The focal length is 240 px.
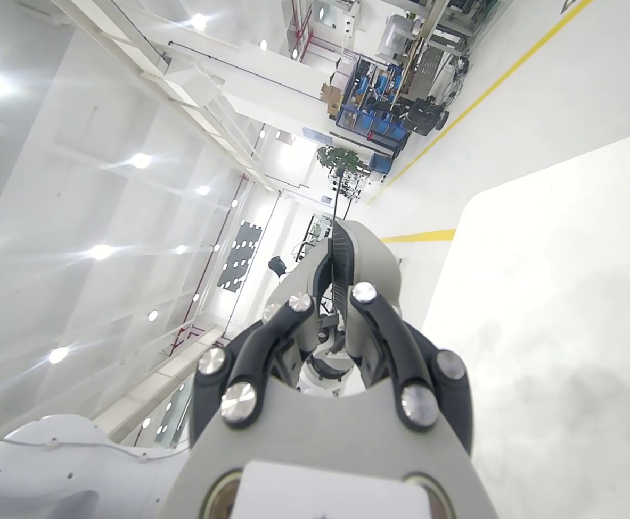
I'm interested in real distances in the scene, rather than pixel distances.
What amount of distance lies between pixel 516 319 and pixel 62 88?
15.872ft

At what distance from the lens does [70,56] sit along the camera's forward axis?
2879 mm

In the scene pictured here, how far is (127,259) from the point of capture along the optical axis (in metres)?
4.72

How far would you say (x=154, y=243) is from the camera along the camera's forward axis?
514.3 cm

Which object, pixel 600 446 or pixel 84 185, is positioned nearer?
pixel 600 446

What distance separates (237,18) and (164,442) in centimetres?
937.5

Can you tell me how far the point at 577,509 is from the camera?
0.712 ft

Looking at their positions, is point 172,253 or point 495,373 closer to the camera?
point 495,373

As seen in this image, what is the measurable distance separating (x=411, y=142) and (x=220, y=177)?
4.79 meters

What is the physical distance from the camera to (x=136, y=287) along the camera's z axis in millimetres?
5172

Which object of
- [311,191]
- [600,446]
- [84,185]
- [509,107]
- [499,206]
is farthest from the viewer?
[311,191]

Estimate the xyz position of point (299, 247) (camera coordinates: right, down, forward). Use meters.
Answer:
(-0.402, -0.380, 6.679)

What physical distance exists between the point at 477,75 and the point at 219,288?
23.926ft

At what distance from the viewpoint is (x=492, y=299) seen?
1.274ft

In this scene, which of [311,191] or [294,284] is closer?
[294,284]

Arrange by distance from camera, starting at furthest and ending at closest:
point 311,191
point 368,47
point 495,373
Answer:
point 311,191 > point 368,47 > point 495,373

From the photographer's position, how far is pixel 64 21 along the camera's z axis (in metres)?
2.65

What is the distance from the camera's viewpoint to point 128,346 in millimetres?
5635

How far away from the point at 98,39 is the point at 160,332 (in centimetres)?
579.8

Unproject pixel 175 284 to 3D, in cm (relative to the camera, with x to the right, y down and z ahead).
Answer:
(-338.7, 55.5, 618.9)

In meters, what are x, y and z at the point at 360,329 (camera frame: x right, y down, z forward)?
(0.016, 0.024, 0.084)

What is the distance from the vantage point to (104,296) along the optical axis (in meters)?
4.60

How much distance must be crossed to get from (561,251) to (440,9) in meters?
3.88
